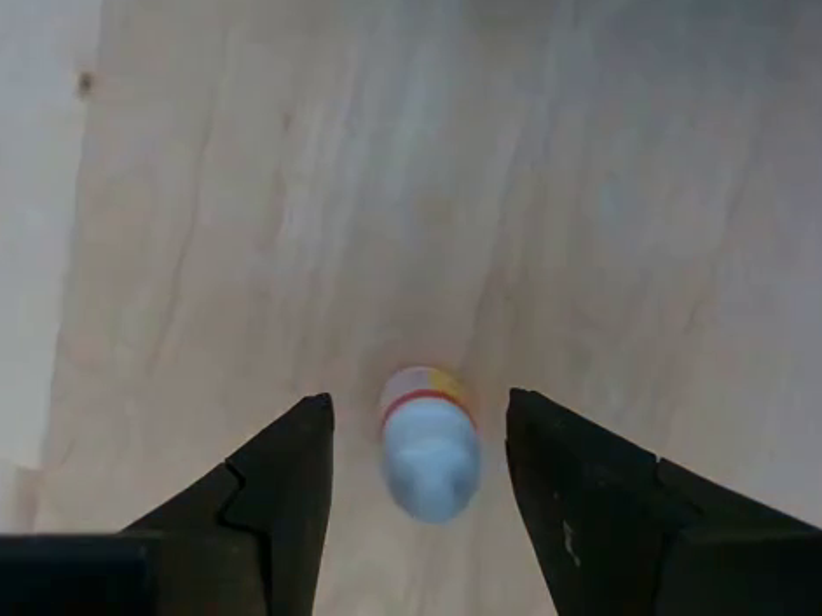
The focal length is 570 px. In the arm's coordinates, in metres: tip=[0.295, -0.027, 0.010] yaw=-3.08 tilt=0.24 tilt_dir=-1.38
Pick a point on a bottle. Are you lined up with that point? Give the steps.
Bottle: at (430, 431)
Spot straight below the gripper: (414, 406)
Error right in the picture ≈ 0.002 m
Error up in the picture ≈ -0.002 m
Picture right, in the arm's axes = (cos(yaw), sin(yaw)) = (cos(-3.08), sin(-3.08)) = (-0.998, -0.062)
Picture up, in the arm's axes = (-sin(yaw), cos(yaw)) = (0.062, -0.998)
Move = error right * picture right + error up * picture up = 0.002 * (-0.998, -0.062) + (-0.002) * (0.062, -0.998) = (-0.002, 0.002) m
New position = tip + move = (0.295, -0.027) + (-0.002, 0.002) = (0.293, -0.025) m
Length of the move = sqrt((-0.002)^2 + 0.002^2) = 0.003 m
Lined up (within 0.02 m)? 0.003 < 0.02, so yes
